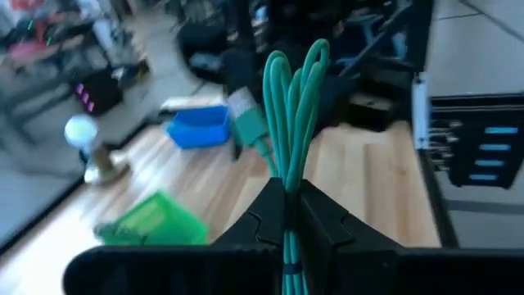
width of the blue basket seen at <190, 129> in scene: 15.2cm.
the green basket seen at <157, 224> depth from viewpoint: 46.3cm.
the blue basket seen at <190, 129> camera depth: 64.7cm.
